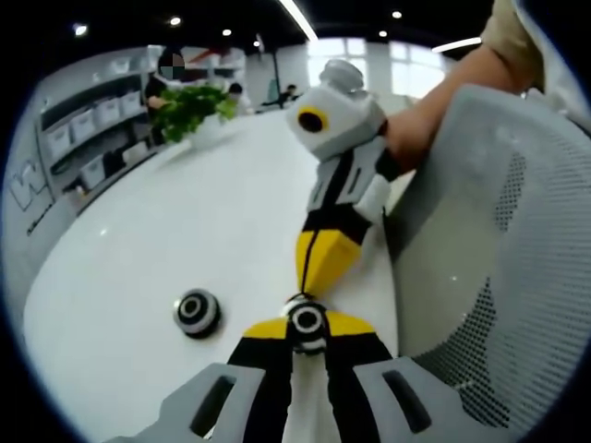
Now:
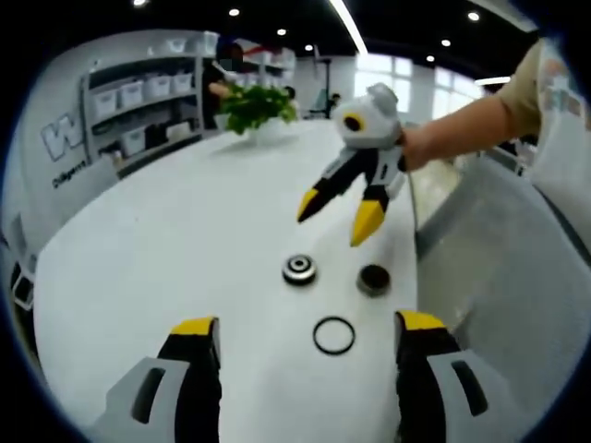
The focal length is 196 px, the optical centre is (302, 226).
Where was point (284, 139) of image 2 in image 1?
[228, 137]
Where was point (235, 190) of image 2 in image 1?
[159, 207]
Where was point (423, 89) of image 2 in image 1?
[380, 66]
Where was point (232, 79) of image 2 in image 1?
[175, 89]
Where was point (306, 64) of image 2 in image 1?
[254, 59]
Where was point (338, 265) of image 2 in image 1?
[257, 297]
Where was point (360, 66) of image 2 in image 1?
[312, 53]
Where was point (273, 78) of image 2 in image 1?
[224, 80]
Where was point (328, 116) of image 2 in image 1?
[281, 107]
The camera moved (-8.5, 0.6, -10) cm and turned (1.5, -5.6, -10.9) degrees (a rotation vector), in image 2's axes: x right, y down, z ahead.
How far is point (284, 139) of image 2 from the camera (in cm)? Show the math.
Match in image 1: (228, 137)
Lens distortion: too large to triangulate
Depth by eye ≈ 89.7 cm
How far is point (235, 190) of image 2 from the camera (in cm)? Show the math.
Match in image 1: (159, 207)
Lens distortion: too large to triangulate
Depth by eye ≈ 45.2 cm
